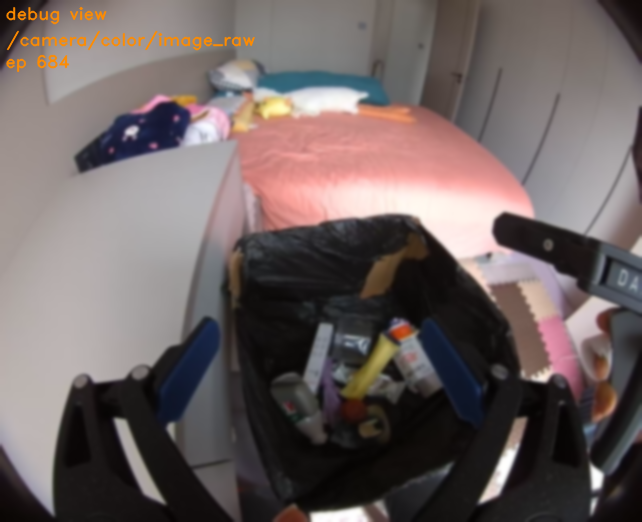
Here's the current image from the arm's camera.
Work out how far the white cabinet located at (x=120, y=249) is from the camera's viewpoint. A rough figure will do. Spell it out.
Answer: two hundred twenty millimetres
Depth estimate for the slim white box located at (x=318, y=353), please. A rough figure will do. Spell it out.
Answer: four hundred fourteen millimetres
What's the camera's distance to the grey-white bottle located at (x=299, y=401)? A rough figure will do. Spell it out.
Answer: three hundred thirty-nine millimetres
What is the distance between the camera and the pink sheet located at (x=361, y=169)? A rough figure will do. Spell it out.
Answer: nine hundred forty-three millimetres
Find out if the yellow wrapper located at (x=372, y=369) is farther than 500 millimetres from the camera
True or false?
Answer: false
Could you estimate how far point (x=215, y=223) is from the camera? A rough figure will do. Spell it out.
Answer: two hundred ninety-three millimetres
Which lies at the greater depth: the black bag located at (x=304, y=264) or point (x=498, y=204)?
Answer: point (x=498, y=204)
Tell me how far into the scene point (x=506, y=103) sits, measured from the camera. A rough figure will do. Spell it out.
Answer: one thousand four hundred sixty-one millimetres
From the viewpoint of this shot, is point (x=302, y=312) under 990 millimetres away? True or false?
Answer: true
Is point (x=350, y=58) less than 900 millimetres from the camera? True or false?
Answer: false
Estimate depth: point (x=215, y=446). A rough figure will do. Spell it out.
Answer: one hundred seventy-six millimetres
